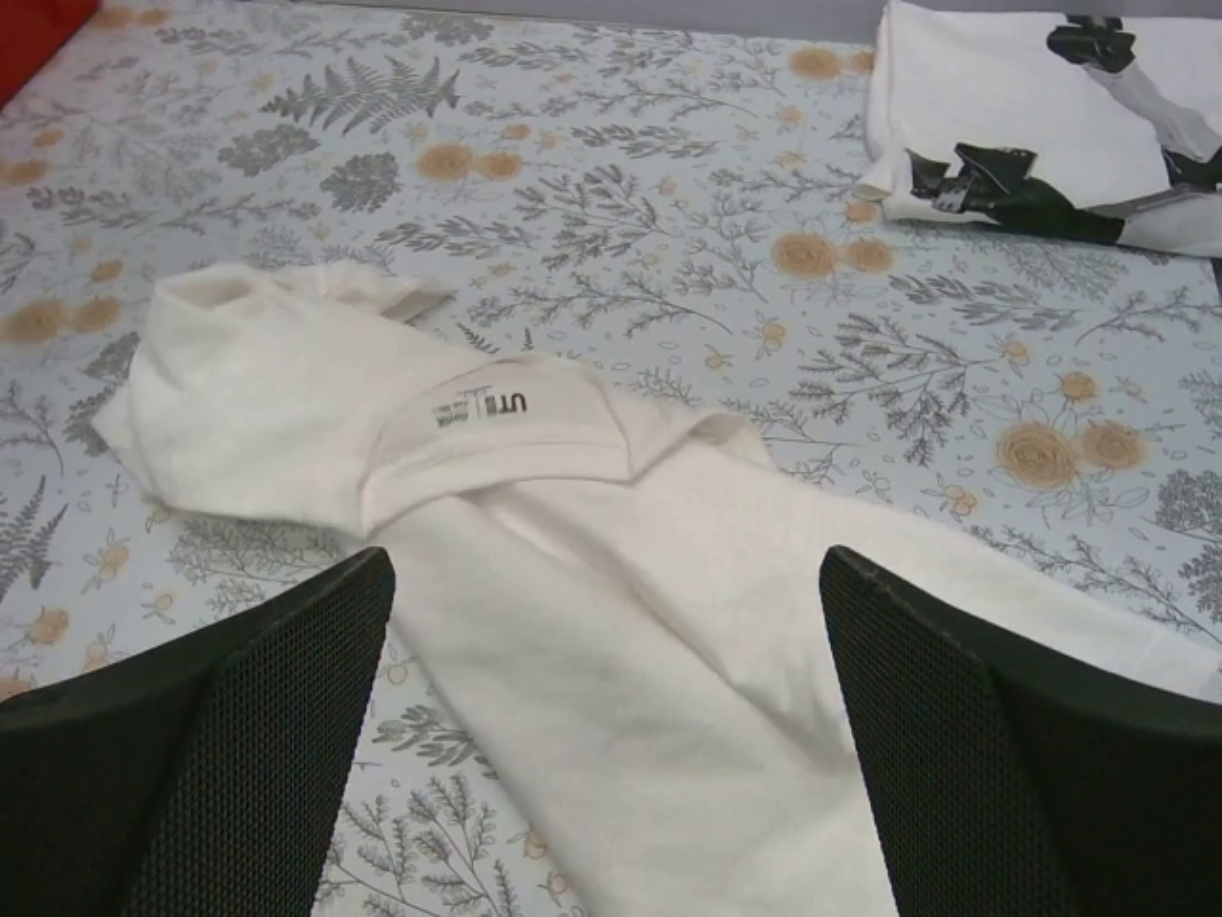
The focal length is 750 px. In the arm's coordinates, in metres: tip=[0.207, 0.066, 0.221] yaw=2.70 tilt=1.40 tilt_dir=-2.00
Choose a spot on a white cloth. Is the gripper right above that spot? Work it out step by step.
White cloth: at (604, 549)
Going straight down, the gripper lands at: (638, 751)
Gap right in the picture ≈ -0.016 m
Gap up in the picture ≈ 0.095 m
Picture right, in the arm's axes = (cos(yaw), sin(yaw)) = (cos(2.70), sin(2.70)) = (-0.904, 0.427)
Picture up, in the arm's axes = (-sin(yaw), cos(yaw)) = (-0.427, -0.904)
Move = gap right × picture right + gap up × picture up = -0.016 × (-0.904, 0.427) + 0.095 × (-0.427, -0.904) = (-0.026, -0.093) m
Target = tip + move = (0.207, 0.066) + (-0.026, -0.093) = (0.181, -0.027) m
Length of the move = √((-0.026)² + (-0.093)²) = 0.097 m
Lined up (within 0.02 m)? 0.097 ≥ 0.02, so no
